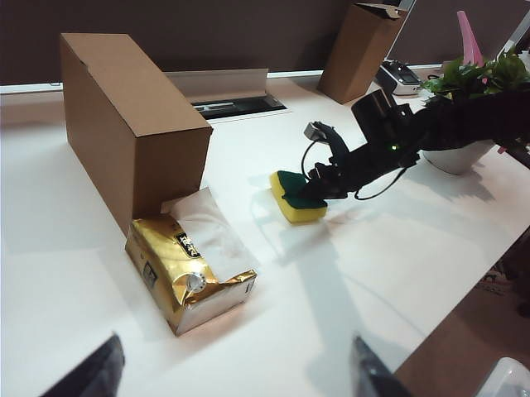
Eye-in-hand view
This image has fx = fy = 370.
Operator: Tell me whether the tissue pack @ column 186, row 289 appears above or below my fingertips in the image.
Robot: Above
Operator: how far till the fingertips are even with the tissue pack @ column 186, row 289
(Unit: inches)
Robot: 9.4 inches
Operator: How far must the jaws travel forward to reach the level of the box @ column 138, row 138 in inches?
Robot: 11.7 inches
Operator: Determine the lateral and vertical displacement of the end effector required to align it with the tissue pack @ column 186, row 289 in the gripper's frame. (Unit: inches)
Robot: Left: 3.3 inches / down: 7.8 inches
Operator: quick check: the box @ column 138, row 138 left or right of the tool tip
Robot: Left
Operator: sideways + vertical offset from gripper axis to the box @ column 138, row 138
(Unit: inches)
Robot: Left: 5.1 inches / down: 2.0 inches
